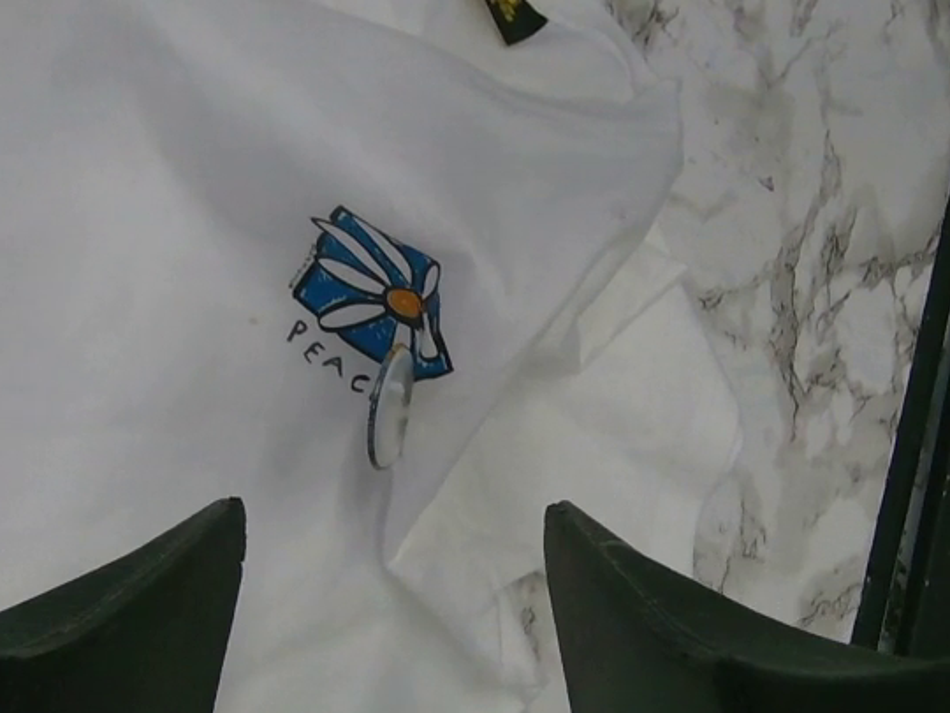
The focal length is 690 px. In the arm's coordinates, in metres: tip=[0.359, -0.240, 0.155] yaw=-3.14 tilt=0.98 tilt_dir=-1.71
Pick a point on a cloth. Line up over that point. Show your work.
Cloth: at (153, 224)
Where the gripper would land: (336, 505)
Offset right in the picture ~ -0.073 m
Offset up in the picture ~ 0.108 m
Picture right, in the arm's axes = (cos(yaw), sin(yaw)) = (cos(-3.14), sin(-3.14)) = (-1.000, -0.002)
Picture up, in the arm's axes = (-sin(yaw), cos(yaw)) = (0.002, -1.000)
Move = offset right * picture right + offset up * picture up = -0.073 * (-1.000, -0.002) + 0.108 * (0.002, -1.000) = (0.073, -0.108) m
Goal = tip + move = (0.359, -0.240) + (0.073, -0.108) = (0.432, -0.348) m
Distance to move = sqrt(0.073**2 + (-0.108)**2) = 0.130 m
Lined up before moving (within 0.02 m)? 0.130 >= 0.02, so no
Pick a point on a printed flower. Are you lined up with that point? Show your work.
Printed flower: at (372, 289)
Where the gripper would land: (336, 505)
Offset right in the picture ~ 0.009 m
Offset up in the picture ~ 0.080 m
Picture right, in the arm's axes = (cos(yaw), sin(yaw)) = (cos(-3.14), sin(-3.14)) = (-1.000, -0.002)
Picture up, in the arm's axes = (-sin(yaw), cos(yaw)) = (0.002, -1.000)
Move = offset right * picture right + offset up * picture up = 0.009 * (-1.000, -0.002) + 0.080 * (0.002, -1.000) = (-0.009, -0.080) m
Goal = tip + move = (0.359, -0.240) + (-0.009, -0.080) = (0.350, -0.320) m
Distance to move = sqrt((-0.009)**2 + (-0.080)**2) = 0.081 m
Lined up (within 0.02 m)? 0.081 >= 0.02, so no
